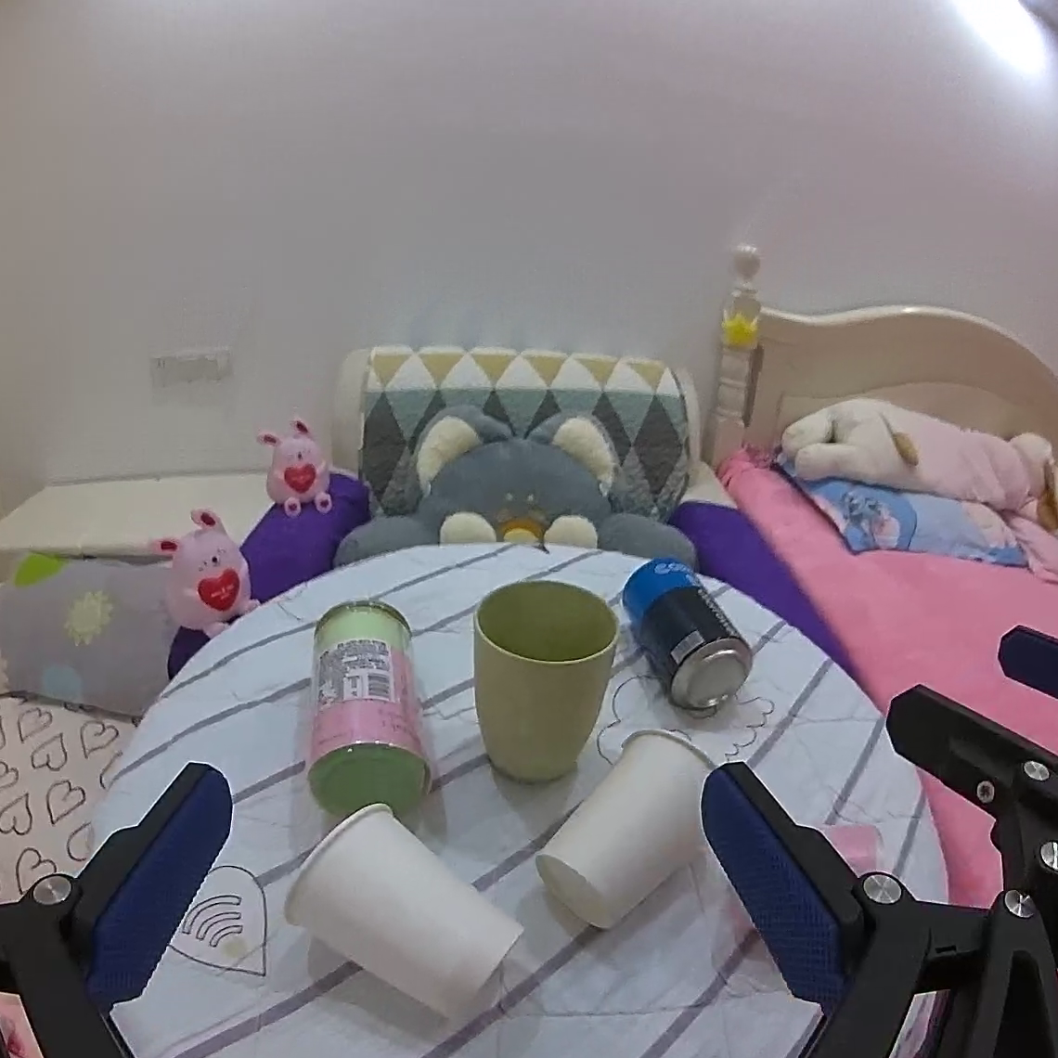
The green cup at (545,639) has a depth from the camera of 0.34 m.
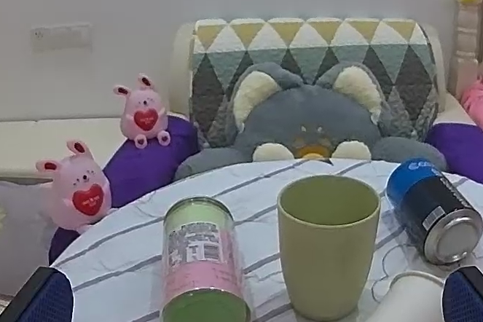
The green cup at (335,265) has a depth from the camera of 0.31 m.
